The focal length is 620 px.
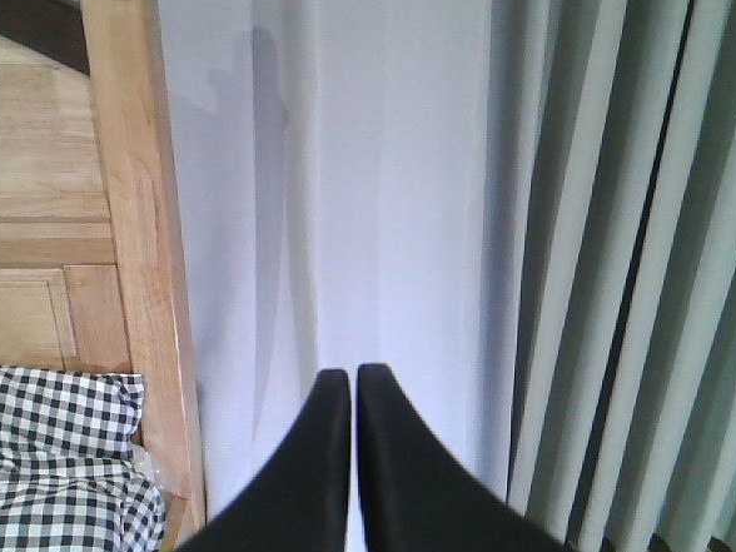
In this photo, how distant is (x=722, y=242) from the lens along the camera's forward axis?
37.40 inches

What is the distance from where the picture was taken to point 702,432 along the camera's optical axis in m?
1.136

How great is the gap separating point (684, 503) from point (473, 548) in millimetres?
1333

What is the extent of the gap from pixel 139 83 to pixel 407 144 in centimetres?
33.2

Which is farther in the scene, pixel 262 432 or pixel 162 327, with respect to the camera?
pixel 262 432

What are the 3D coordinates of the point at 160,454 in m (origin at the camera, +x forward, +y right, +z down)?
(0.802, -0.265, 0.229)

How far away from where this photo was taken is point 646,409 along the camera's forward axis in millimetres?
1106

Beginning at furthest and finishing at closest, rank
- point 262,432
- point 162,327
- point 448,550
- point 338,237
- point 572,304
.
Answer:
point 572,304 > point 262,432 > point 338,237 > point 162,327 > point 448,550

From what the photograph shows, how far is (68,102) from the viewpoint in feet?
2.110

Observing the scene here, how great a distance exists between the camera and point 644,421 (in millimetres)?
1113

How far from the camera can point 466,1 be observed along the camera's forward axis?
0.732 metres

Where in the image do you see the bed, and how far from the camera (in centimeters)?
[49,293], 72.6 centimeters

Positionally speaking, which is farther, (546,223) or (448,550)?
(546,223)

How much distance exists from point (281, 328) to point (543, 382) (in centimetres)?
44.7

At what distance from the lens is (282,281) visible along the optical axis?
2.773 feet

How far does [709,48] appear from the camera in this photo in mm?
818

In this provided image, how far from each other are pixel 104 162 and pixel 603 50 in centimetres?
63.6

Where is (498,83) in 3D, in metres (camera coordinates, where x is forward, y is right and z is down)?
(0.832, 0.175, -0.258)
